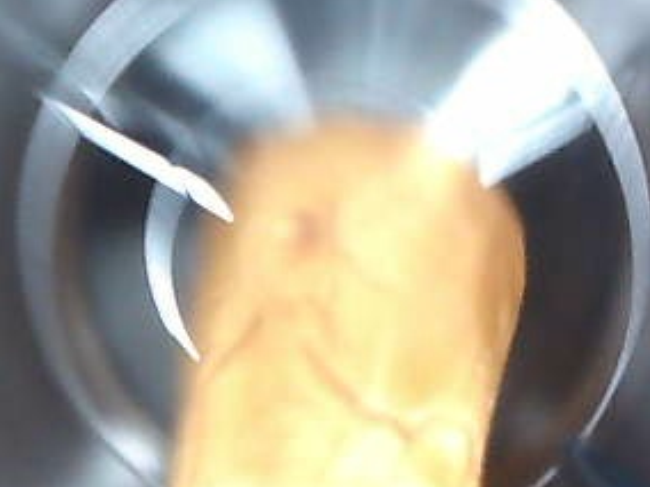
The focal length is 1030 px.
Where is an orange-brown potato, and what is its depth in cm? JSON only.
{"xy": [333, 446], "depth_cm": 14.2}
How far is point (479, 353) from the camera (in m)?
0.144
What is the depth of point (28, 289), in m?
0.191
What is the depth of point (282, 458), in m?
0.143
